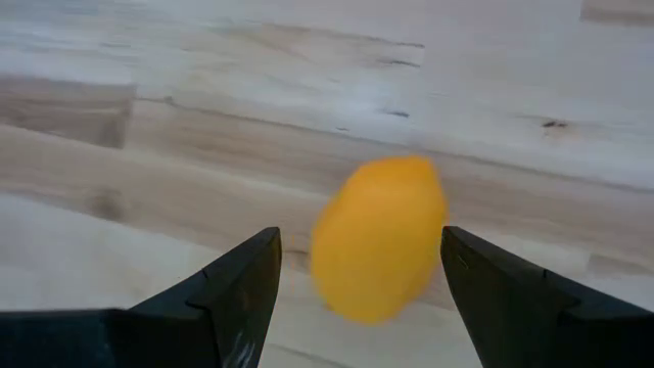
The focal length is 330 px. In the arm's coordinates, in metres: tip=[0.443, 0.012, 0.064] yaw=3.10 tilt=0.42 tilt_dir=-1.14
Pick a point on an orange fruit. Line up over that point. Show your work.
Orange fruit: at (375, 235)
Spot straight below the gripper: (369, 234)
Offset right in the image ~ 0.003 m
Offset up in the image ~ -0.001 m
Image right, in the arm's axes = (cos(yaw), sin(yaw)) = (cos(3.10), sin(3.10)) = (-0.999, 0.042)
Image up, in the arm's axes = (-sin(yaw), cos(yaw)) = (-0.042, -0.999)
Move = offset right * image right + offset up * image up = 0.003 * (-0.999, 0.042) + (-0.001) * (-0.042, -0.999) = (-0.003, 0.001) m
Goal = tip + move = (0.443, 0.012) + (-0.003, 0.001) = (0.440, 0.013) m
Distance to move = sqrt((-0.003)**2 + 0.001**2) = 0.003 m
Lined up before the move (within 0.02 m)? 0.003 < 0.02, so yes
